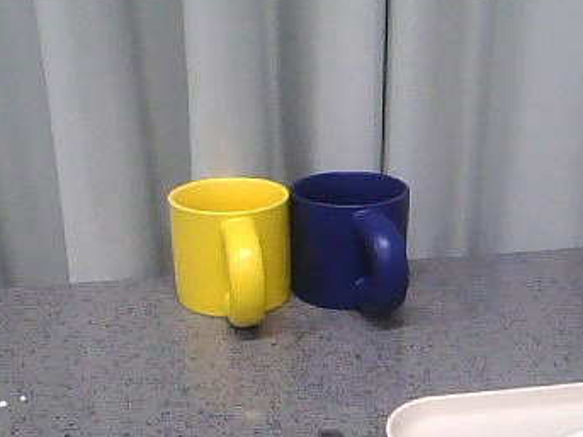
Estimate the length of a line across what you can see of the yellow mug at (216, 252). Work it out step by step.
True span ≈ 8.4 cm
Edge pixels: (174, 254), (289, 250)
Span in the image = √((289 − 174)² + (254 − 250)²) = 115 px
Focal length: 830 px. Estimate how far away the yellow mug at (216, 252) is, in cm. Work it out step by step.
Distance from the camera = focal length × true span / span in the image = 830 × 8.4 / 115 = 60.6 cm
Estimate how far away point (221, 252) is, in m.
0.576
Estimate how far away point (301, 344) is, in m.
0.564
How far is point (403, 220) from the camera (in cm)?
60.0
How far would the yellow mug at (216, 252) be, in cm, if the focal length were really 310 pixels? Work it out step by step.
Distance from the camera = focal length × true span / span in the image = 310 × 8.4 / 115 = 22.6 cm
